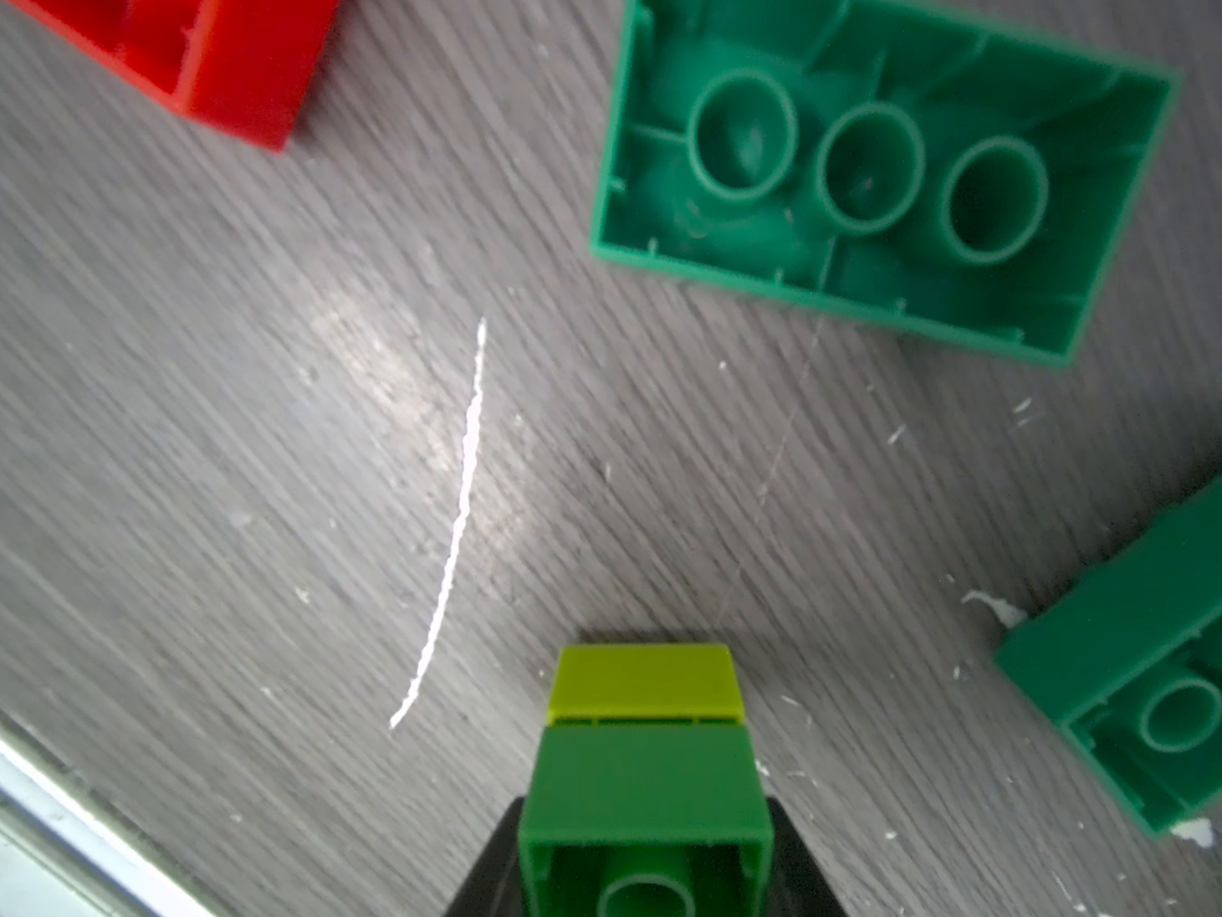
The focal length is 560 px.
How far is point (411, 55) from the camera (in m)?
0.08
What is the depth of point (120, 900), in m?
0.13
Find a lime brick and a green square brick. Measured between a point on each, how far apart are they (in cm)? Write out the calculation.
Lime brick: at (644, 684), depth ≈ 9.5 cm
Green square brick: at (648, 831), depth ≈ 7.2 cm
Difference in the image plane ≈ 1.1 cm
Depth difference = 9.5 - 7.2 = 2.3 cm
Straight-line distance = √(difference in the image plane² + depth difference²) = √(1.1² + 2.3²) = 2.5 cm
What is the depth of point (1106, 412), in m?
0.10
